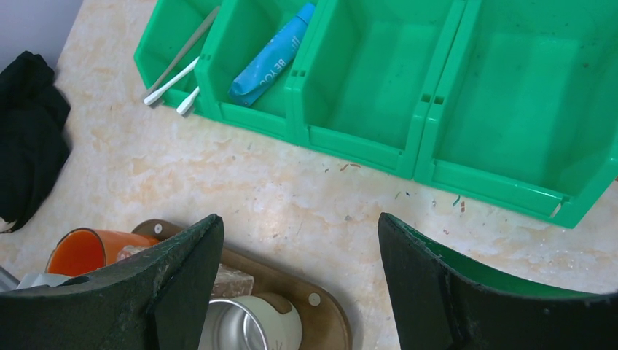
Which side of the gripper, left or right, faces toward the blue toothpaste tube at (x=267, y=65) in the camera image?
left
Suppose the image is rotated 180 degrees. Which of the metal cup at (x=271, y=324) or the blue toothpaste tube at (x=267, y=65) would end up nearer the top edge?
the metal cup
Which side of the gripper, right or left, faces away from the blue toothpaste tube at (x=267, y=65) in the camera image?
right
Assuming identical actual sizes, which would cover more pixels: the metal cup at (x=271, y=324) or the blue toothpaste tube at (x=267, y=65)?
the metal cup
